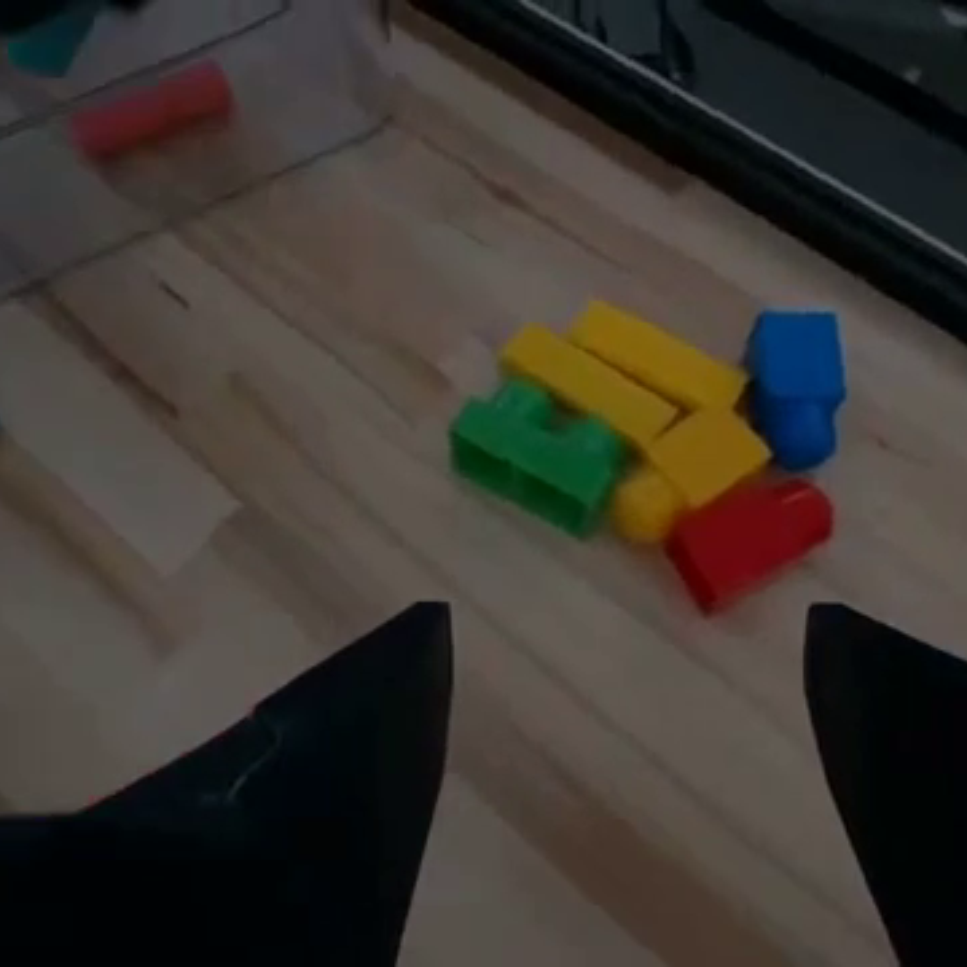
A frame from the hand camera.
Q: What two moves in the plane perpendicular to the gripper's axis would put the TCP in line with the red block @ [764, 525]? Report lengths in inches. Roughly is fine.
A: It's 3 in right and 3 in down in the gripper's frame.
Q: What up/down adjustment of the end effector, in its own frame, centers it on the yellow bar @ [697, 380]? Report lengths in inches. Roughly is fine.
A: Go 1 in down.
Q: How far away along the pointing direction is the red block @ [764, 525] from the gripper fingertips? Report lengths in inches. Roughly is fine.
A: Around 8 in forward.
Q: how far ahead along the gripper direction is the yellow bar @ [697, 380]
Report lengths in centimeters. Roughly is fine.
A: Around 26 cm forward.
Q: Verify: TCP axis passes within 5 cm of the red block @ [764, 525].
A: No.
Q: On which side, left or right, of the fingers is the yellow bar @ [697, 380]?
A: I'd say right.
